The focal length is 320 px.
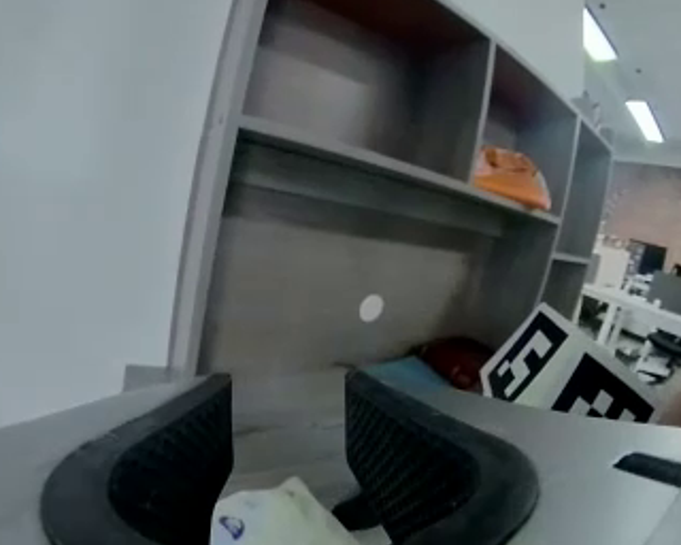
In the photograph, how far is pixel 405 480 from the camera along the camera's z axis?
0.260 ft

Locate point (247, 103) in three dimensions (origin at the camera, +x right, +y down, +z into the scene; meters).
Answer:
(-0.110, -0.209, 0.350)

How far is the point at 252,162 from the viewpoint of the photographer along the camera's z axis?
0.368 m

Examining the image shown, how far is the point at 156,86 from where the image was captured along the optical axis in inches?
11.42

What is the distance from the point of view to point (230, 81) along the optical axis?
237 millimetres

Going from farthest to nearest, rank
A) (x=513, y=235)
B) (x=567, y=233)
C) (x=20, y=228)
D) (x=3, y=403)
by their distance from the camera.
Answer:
1. (x=567, y=233)
2. (x=513, y=235)
3. (x=3, y=403)
4. (x=20, y=228)

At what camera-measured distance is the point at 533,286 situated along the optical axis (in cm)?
62.4

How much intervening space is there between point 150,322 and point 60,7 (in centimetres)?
41.1

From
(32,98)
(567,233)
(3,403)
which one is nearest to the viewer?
(32,98)

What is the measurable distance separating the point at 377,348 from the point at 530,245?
36.8 cm

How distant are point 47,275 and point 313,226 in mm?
360

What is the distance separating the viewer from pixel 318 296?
501 mm

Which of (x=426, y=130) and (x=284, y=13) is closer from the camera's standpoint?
(x=284, y=13)

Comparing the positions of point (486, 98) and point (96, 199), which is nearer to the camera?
point (96, 199)

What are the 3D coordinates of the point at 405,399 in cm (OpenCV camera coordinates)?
(1.9, 3.6, 9.3)

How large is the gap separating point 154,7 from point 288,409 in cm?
53.8

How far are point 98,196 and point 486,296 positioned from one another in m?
0.743

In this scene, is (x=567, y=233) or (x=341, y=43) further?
(x=567, y=233)

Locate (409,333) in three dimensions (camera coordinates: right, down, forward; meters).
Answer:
(0.136, 0.120, 0.644)

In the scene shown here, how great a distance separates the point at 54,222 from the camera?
0.281 m

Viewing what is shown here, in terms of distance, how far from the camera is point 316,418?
42.2cm

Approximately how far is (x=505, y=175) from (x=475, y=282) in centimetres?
27.7

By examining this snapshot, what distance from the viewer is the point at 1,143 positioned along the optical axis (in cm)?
21.9
